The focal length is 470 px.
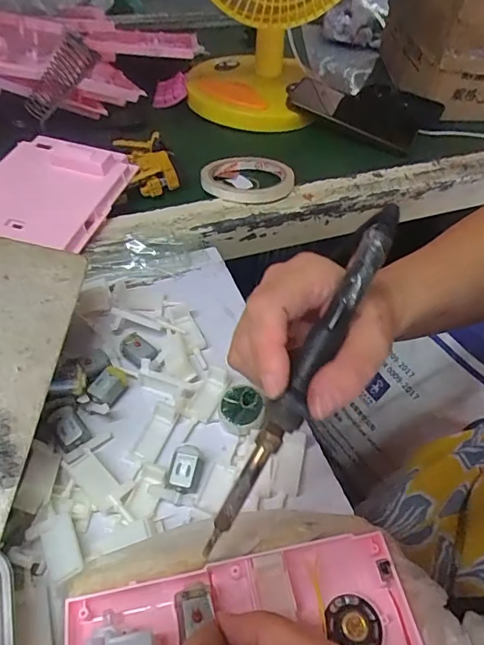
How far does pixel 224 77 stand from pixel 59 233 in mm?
341

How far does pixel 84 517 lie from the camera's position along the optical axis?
28.7cm

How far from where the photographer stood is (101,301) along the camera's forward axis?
0.396m

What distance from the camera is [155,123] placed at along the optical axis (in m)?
0.638

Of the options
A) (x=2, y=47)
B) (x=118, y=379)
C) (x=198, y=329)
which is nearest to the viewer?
(x=118, y=379)

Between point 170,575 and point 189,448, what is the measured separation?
8.3 centimetres

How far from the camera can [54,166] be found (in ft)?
1.503

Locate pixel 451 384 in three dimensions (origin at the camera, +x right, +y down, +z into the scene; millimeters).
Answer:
(344, 102, 776)

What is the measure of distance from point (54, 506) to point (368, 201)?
1.358ft

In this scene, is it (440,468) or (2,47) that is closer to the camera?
(440,468)

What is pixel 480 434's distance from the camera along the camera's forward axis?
444 millimetres

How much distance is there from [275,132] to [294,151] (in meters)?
0.034

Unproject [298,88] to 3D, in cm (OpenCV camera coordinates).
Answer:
(7.4, -30.8, 62.4)

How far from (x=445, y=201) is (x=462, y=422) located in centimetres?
39.2

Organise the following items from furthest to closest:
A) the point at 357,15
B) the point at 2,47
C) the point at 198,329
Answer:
the point at 357,15 → the point at 2,47 → the point at 198,329

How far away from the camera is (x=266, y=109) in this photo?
1.973ft

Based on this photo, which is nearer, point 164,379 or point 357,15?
point 164,379

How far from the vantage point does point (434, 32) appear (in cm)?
59.1

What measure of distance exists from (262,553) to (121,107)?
57.3 cm

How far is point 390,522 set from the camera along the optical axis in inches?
15.20

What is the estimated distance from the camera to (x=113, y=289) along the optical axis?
1.346 feet

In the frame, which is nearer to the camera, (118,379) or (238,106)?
(118,379)

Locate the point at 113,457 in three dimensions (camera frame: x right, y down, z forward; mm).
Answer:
(-85, 90, 315)
